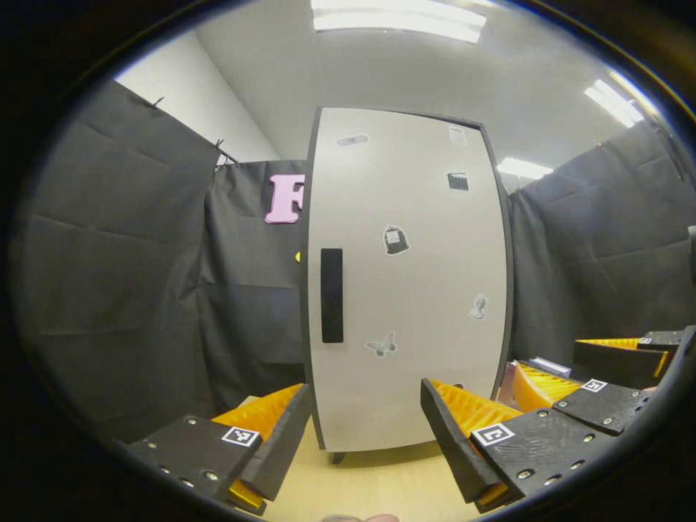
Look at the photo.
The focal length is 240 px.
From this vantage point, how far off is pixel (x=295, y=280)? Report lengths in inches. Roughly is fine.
Roughly 41 in.
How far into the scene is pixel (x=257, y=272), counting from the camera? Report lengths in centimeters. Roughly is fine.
Approximately 101 cm.
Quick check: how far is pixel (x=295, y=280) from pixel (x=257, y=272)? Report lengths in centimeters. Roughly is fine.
Close to 18 cm.
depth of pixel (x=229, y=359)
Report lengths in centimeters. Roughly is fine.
That's 90 cm.
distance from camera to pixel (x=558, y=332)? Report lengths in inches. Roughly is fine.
Estimated at 28 in.
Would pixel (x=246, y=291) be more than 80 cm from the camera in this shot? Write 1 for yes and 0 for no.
1
